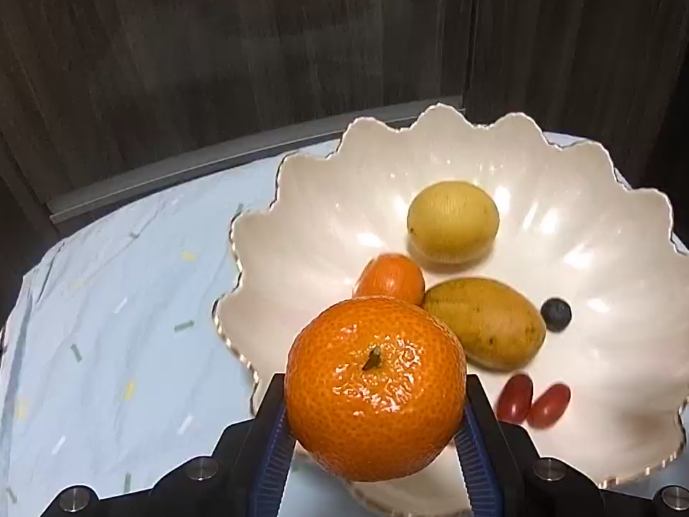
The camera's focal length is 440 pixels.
Q1. I'd like to know the width of the orange at (373, 380). No need to be exact.
A1. 4 cm

Q2. What's the distance to the blueberry at (558, 315) from the camera position? No need to be exact.
A2. 26 cm

